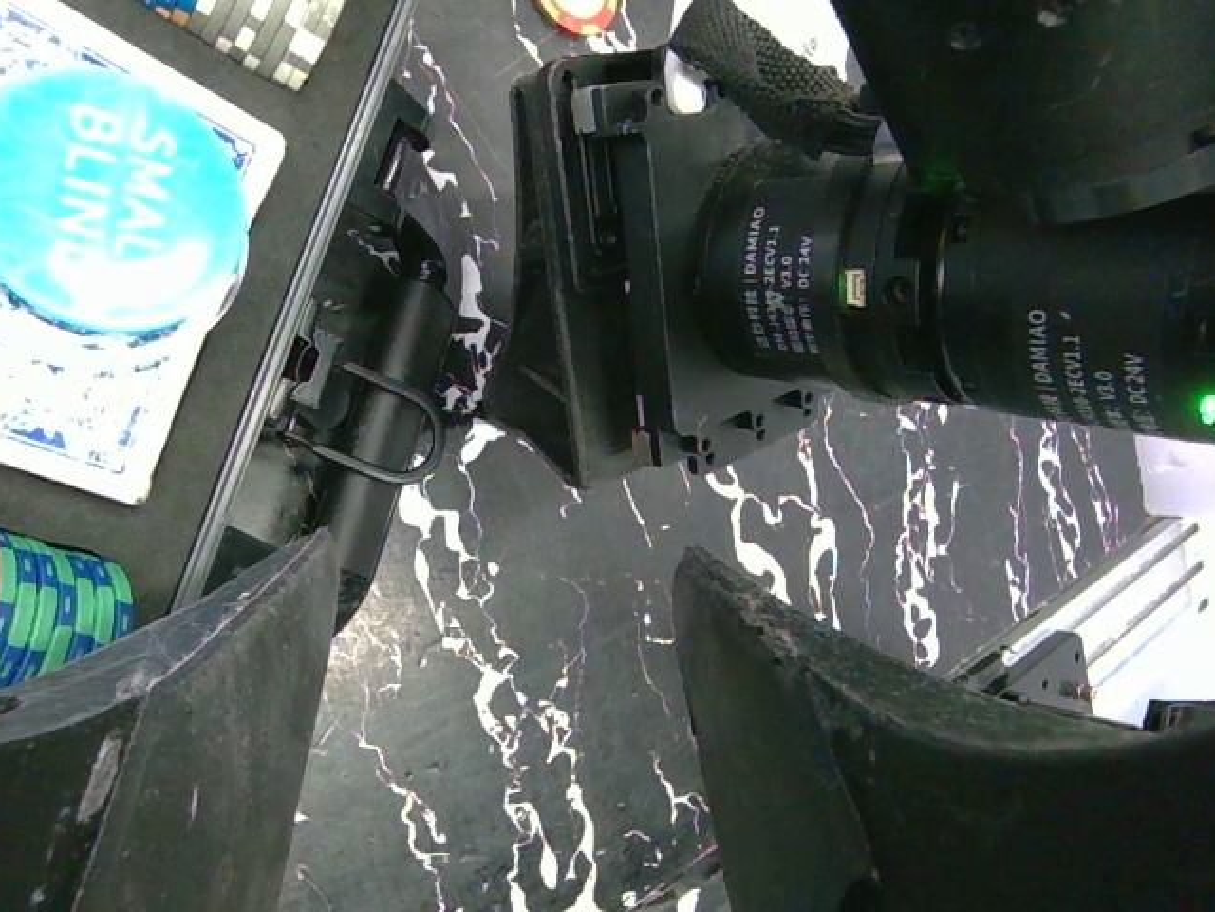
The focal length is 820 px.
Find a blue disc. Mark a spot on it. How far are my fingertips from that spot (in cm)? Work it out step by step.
Where the fingertips would meet: at (497, 562), depth ≈ 14.9 cm
Blue disc: at (97, 179), depth ≈ 15.0 cm
Forward = object depth - fingertip depth = 15.0 - 14.9 = 0.1 cm
Right of the fingertips ≈ -7.4 cm
Down from the fingertips ≈ -7.0 cm
Straight-line distance = sqrt(forward^2 + right^2 + down^2) = sqrt(0.1^2 + (-7.4)^2 + (-7.0)^2) = 10.2 cm
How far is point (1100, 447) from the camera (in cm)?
52.7
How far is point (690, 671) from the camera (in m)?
0.135
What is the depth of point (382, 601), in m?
0.259
